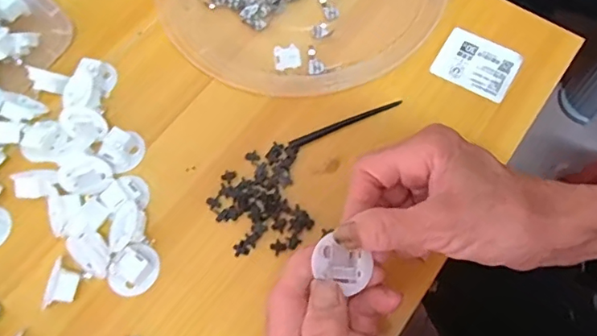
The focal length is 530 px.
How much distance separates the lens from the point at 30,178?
366 millimetres

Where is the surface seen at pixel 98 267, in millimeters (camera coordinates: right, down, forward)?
(-124, 61, 350)

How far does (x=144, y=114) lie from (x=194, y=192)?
77 mm

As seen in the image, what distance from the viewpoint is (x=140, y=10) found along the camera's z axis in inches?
18.77

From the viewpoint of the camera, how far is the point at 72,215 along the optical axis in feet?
1.178

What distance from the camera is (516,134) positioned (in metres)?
0.373

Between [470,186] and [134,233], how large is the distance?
0.210 m

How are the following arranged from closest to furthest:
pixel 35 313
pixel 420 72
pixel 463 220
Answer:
pixel 463 220
pixel 35 313
pixel 420 72

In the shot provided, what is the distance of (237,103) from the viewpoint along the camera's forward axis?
39.0 cm

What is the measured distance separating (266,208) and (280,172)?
28mm

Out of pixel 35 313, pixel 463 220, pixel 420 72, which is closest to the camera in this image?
pixel 463 220

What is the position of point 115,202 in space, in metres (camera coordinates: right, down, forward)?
(-0.119, 0.022, 0.362)

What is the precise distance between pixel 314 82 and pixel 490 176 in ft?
0.561

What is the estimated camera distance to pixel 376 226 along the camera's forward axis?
26.6cm

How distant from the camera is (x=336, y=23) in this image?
41.1cm

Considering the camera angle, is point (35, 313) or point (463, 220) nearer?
point (463, 220)

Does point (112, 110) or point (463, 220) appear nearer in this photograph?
point (463, 220)

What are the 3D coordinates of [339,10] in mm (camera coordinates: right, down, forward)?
(34, -128, 417)

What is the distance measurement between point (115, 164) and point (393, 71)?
0.211m

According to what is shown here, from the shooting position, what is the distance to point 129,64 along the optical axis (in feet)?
1.376

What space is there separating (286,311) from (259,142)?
0.136 metres

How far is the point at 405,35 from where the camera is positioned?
1.322ft
